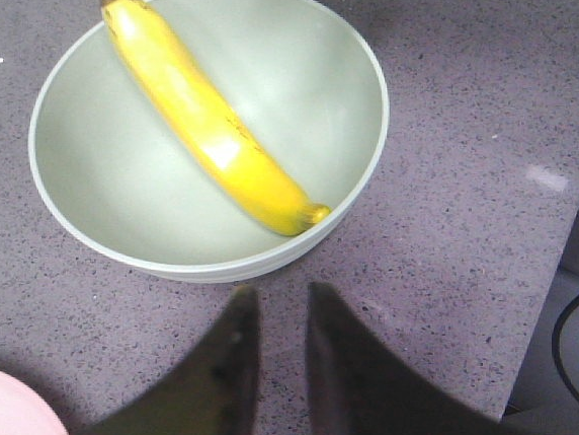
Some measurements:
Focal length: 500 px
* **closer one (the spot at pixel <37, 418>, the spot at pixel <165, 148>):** The spot at pixel <37, 418>
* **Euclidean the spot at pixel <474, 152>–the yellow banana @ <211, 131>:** 18.9 centimetres
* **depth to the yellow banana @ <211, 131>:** 30.2 centimetres
